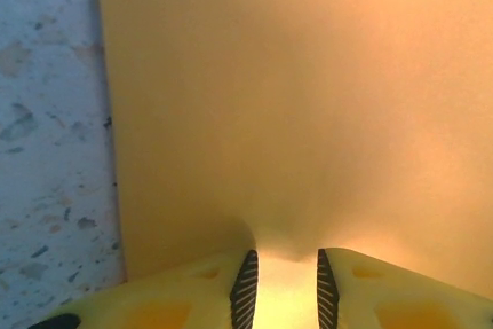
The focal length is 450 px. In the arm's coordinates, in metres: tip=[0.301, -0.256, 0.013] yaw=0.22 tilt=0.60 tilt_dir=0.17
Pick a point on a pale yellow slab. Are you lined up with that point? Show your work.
Pale yellow slab: pixel (363, 25)
Going straight down, the gripper lands at: (278, 261)
Offset right in the picture ≈ 0.019 m
Offset up in the picture ≈ 0.048 m
Picture right, in the arm's axes = (cos(yaw), sin(yaw)) = (cos(0.22), sin(0.22)) = (0.976, 0.218)
Picture up, in the arm's axes = (-sin(yaw), cos(yaw)) = (-0.218, 0.976)
Move = offset right * picture right + offset up * picture up = 0.019 * (0.976, 0.218) + 0.048 * (-0.218, 0.976) = (0.008, 0.051) m
New position = tip + move = (0.301, -0.256) + (0.008, 0.051) = (0.309, -0.205) m
Distance to move = sqrt(0.008^2 + 0.051^2) = 0.052 m
Lined up (within 0.02 m)? 0.052 >= 0.02, so no
